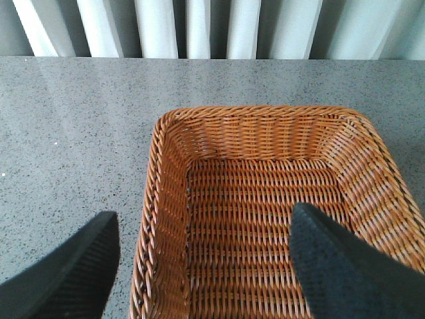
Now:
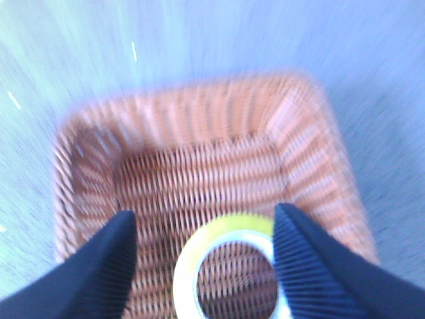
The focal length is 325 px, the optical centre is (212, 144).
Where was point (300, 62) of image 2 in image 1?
hidden
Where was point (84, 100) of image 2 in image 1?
hidden
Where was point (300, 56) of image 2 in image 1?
hidden
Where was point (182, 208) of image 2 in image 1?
[243, 205]
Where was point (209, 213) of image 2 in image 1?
[268, 213]
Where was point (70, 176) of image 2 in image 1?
[161, 149]
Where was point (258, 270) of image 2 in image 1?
hidden
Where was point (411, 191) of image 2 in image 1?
out of view
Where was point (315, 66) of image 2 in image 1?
hidden
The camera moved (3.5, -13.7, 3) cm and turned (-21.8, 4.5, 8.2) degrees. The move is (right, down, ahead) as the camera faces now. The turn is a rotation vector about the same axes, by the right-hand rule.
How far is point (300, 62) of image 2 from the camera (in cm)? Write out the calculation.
Match in image 1: hidden, so can't triangulate
Depth by eye ≈ 40.3 cm
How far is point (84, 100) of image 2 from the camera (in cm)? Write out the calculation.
Match in image 1: hidden, so can't triangulate
Depth by eye ≈ 37.7 cm
